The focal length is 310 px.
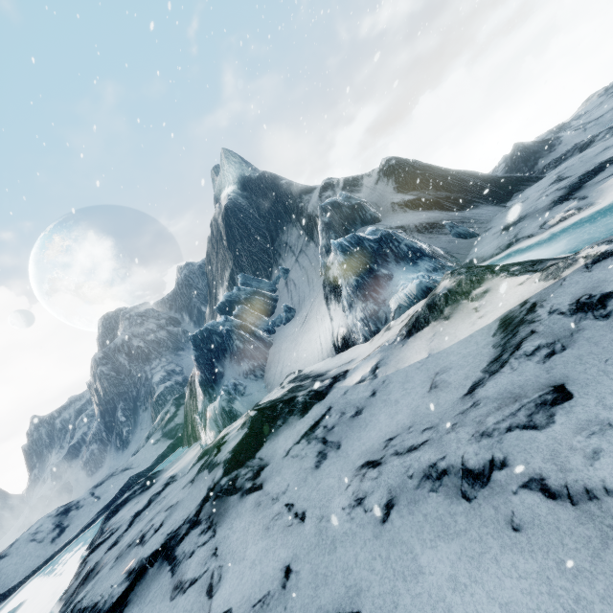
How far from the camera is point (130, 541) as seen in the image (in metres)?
10.5

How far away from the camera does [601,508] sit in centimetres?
291

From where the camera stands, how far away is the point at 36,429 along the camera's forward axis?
78.6m

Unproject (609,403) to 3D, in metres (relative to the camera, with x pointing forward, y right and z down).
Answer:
(3.71, 3.67, 1.18)

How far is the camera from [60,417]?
79188 millimetres

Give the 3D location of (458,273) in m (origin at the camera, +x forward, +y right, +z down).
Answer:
(10.98, 5.44, -1.18)

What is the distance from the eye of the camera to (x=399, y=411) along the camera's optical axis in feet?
24.2

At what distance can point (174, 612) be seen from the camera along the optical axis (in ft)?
19.5

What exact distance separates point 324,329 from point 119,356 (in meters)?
59.5

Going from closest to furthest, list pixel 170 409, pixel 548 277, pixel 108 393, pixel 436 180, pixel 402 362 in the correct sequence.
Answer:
pixel 548 277, pixel 402 362, pixel 436 180, pixel 170 409, pixel 108 393

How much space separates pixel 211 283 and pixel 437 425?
43886 millimetres

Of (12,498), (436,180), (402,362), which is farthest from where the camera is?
(12,498)

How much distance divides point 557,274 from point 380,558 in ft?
22.1

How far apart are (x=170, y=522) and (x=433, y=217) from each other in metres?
23.8

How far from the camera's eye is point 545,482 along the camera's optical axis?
3.45 meters

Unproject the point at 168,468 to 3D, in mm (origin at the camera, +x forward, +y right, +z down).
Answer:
(22547, -10181, 11943)

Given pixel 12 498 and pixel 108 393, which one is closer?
pixel 108 393

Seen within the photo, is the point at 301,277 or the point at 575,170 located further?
the point at 301,277

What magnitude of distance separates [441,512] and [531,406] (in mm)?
1960

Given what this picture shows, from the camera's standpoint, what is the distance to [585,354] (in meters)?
4.55

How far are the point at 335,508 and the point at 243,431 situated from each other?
7139 millimetres

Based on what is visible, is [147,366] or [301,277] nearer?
[301,277]

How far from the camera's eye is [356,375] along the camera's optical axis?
10906mm
